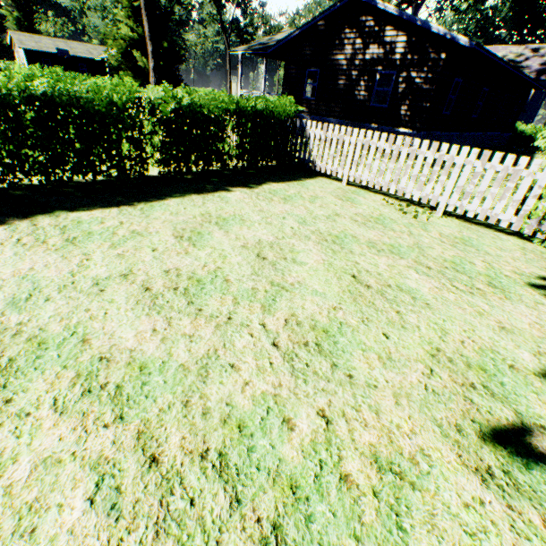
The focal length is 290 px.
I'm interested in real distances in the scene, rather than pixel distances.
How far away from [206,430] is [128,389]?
66cm

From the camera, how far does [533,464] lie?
1906mm

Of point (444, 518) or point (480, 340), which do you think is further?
point (480, 340)

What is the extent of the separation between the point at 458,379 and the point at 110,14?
3238 inches

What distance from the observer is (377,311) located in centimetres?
313

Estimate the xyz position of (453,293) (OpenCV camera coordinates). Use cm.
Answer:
(226, 25, 362)

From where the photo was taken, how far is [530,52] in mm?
39705

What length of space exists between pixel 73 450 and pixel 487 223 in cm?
762

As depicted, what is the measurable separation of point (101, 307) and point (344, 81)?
61.3 feet

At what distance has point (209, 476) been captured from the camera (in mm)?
1644

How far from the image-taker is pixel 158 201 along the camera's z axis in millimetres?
5330

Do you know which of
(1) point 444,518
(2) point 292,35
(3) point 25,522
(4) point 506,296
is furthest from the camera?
(2) point 292,35

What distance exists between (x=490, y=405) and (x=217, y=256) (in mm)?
3147

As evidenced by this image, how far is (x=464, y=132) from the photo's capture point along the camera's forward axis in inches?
721

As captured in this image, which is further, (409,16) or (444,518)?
(409,16)

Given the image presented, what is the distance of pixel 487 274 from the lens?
4155 millimetres

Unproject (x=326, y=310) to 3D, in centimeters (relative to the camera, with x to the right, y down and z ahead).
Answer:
(56, 39, 306)

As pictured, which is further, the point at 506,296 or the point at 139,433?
the point at 506,296

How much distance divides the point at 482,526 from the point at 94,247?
14.4 ft

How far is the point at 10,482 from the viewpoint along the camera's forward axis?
4.98 ft

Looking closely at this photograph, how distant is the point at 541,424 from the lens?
2.16 meters

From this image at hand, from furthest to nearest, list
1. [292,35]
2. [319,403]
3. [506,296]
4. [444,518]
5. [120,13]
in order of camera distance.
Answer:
[120,13], [292,35], [506,296], [319,403], [444,518]

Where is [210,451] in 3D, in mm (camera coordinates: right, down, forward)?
(-382, 1091, 1757)
